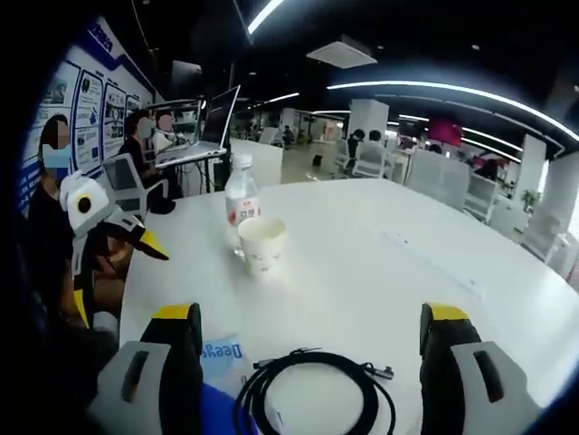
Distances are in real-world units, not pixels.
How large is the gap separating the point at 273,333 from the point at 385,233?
0.375 m

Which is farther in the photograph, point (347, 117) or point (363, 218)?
point (347, 117)

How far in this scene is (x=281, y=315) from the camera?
23.3 centimetres

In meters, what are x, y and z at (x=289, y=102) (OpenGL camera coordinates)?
(-0.588, 3.468, -4.896)

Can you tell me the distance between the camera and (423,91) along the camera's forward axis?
3.312m

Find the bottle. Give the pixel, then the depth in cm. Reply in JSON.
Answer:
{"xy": [241, 201], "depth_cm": 28.5}

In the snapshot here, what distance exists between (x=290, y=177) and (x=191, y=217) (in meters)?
3.384

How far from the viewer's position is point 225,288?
26.2cm

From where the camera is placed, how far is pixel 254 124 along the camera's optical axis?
4914 millimetres

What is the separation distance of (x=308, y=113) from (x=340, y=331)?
574.3cm

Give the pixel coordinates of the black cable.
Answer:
(311, 394)

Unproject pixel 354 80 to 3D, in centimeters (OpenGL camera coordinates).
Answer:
(109.4, 339.1, -365.3)

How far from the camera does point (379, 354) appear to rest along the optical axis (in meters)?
0.183

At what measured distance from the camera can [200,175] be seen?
1584mm

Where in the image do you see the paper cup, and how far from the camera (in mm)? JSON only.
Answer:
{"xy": [261, 246], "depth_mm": 247}

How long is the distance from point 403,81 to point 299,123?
3154 mm

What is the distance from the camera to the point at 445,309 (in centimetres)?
7.8

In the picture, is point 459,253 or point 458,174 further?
point 458,174

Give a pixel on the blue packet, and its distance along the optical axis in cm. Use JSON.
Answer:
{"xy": [222, 362], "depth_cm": 14.5}

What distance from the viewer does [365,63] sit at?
258.9 cm

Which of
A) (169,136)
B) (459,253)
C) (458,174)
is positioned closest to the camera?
(459,253)
